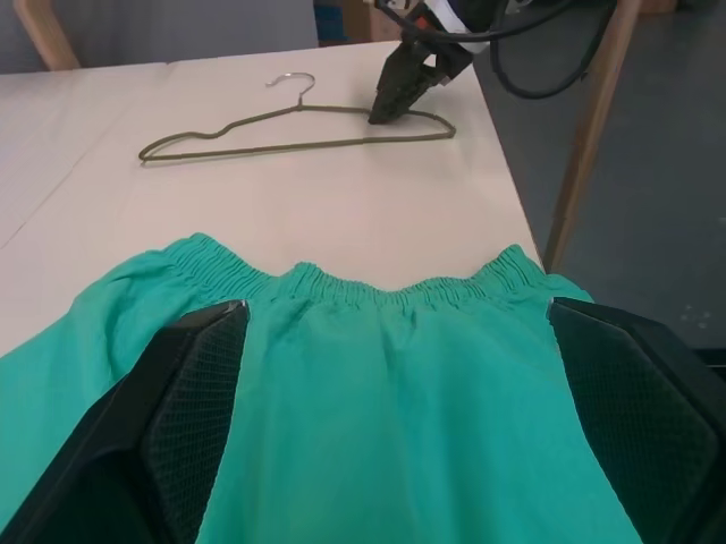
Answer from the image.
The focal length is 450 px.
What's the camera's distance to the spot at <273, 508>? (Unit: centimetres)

About 16.2 cm from the camera.

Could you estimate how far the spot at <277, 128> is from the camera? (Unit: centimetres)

42.6 cm or so.

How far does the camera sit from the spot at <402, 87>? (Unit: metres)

The depth is 0.381 m.

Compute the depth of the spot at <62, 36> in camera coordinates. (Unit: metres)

The depth is 0.613 m.

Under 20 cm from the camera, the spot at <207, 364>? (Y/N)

Y

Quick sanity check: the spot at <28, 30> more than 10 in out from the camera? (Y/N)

Y

